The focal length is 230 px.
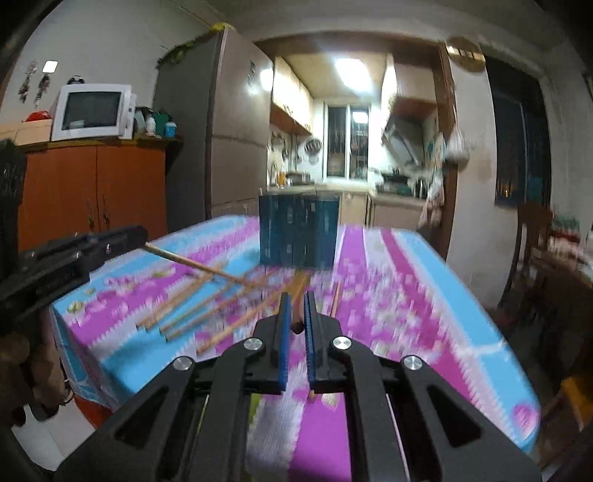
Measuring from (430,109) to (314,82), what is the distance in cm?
180.1

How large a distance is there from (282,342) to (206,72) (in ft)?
4.306

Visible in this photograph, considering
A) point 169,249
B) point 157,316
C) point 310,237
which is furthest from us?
point 169,249

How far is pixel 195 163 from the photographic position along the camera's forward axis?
101.1 centimetres

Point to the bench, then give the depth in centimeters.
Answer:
(390, 296), 33.4 centimeters

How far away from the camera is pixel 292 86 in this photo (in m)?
2.296

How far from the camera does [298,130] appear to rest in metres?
3.091

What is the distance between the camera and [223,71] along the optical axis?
2.819 ft

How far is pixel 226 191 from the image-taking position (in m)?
1.119

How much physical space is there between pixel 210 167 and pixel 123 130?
469 mm

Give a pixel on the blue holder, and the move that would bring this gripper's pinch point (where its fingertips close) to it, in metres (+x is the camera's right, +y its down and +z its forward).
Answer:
(298, 231), offset (0.001, -0.061, 0.272)

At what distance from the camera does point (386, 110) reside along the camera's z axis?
6.942 ft

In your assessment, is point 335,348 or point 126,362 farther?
point 126,362

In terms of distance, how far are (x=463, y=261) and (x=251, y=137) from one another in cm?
166.7

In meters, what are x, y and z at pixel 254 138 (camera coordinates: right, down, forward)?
(-0.262, -0.650, 1.268)

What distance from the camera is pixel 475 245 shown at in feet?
4.185

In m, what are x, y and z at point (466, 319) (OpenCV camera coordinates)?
(0.248, 0.109, 0.254)

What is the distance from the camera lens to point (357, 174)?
11.736 ft

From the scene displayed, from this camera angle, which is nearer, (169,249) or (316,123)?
(169,249)
